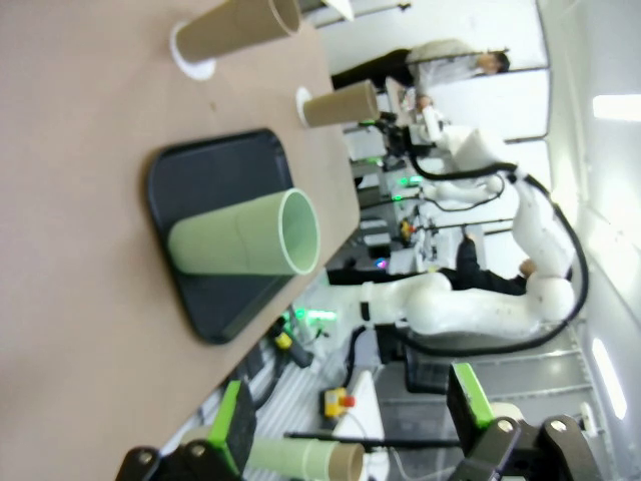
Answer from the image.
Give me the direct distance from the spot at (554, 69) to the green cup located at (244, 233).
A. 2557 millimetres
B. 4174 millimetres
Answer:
B
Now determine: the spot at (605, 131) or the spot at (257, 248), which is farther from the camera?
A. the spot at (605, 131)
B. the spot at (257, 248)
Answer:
A
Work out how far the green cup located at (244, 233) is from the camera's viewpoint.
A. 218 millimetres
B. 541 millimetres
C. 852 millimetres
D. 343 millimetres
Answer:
D
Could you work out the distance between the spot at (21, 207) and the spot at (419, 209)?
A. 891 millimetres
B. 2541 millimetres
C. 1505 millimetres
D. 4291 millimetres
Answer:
B
